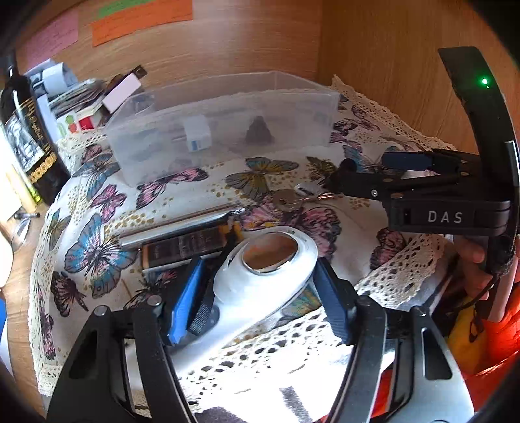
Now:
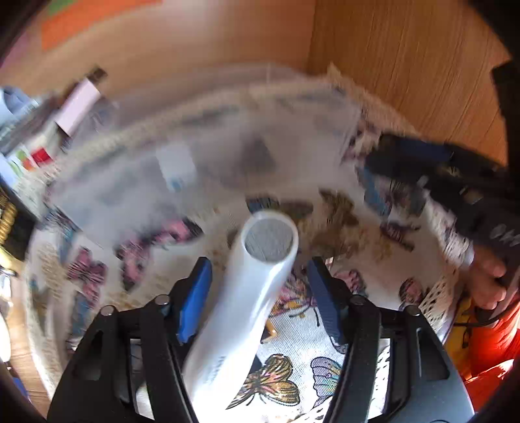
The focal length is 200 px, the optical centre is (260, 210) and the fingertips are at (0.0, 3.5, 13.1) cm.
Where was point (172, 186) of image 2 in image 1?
[191, 146]
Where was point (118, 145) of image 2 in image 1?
[151, 121]
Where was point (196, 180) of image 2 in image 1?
[210, 146]
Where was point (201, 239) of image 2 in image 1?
[206, 179]
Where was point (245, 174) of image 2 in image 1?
[248, 145]
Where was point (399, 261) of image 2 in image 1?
[379, 212]
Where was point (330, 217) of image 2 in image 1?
[312, 173]
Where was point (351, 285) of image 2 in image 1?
[326, 218]
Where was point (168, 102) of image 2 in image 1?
[194, 95]
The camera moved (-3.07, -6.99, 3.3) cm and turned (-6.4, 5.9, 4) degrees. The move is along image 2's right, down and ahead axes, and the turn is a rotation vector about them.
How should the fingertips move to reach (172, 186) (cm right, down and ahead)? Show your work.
Same point in image 1: (191, 146)
Lens distortion: too large to triangulate
Estimated depth ≈ 15.5 cm
Right of the camera ≈ -7.4 cm
Down from the camera ≈ -2.0 cm
Offset = (right, down, depth) − fingertips = (-7.4, -2.0, 15.5) − (0.0, 3.5, 13.1) = (-7.4, -5.5, 2.4) cm
Would closing now pinch that exact spot? no
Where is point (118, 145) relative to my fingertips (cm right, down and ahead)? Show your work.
Same point in image 1: (151, 121)
Lens distortion: too large to triangulate
Estimated depth ≈ 20.5 cm
Right of the camera ≈ -18.7 cm
Down from the camera ≈ -8.6 cm
Offset = (right, down, depth) − fingertips = (-18.7, -8.6, 20.5) − (0.0, 3.5, 13.1) = (-18.7, -12.1, 7.4) cm
Would closing now pinch that exact spot? no
